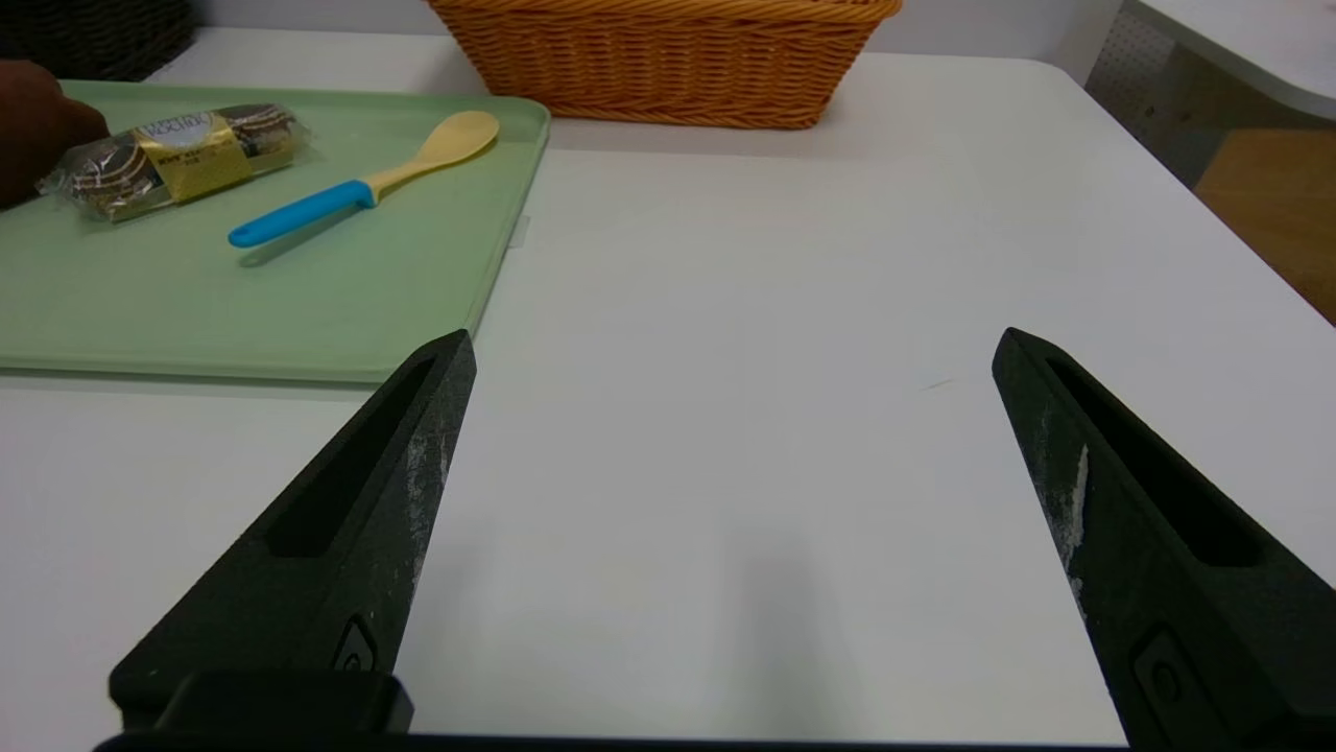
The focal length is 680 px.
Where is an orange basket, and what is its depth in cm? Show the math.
Location: (735, 64)
Edge pixels: (473, 64), (851, 64)
Apparent size = 851 - 473 = 378 px
Actual size ~ 24.0 cm
Depth = focal length * actual size / apparent size = 680 * 24.0 / 378 = 43.2 cm
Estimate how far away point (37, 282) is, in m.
0.312
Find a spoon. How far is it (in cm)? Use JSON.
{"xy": [461, 137], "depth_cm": 41.6}
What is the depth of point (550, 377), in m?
0.281
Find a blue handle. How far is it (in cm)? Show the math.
Location: (289, 217)
Edge pixels: (227, 237), (371, 190)
Apparent size = sqrt((371 - 227)**2 + (237 - 190)**2) = 151 px
Actual size ~ 7.3 cm
Depth = focal length * actual size / apparent size = 680 * 7.3 / 151 = 32.9 cm
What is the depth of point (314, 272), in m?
0.323
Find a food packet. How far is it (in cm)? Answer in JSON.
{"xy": [196, 153], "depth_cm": 35.6}
